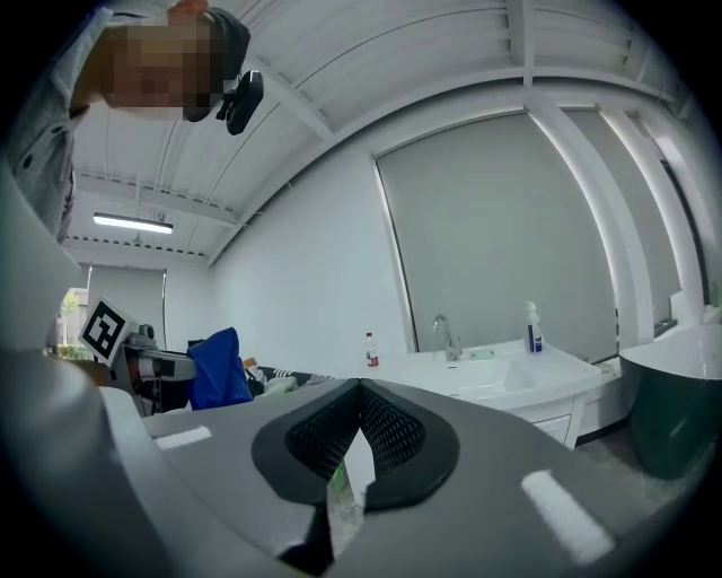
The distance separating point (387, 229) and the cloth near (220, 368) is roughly 1.215 metres.
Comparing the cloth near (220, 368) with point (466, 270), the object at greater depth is point (466, 270).
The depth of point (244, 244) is 2.297 metres.
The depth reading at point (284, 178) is 1.597 metres.
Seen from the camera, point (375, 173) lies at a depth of 1.289 metres.
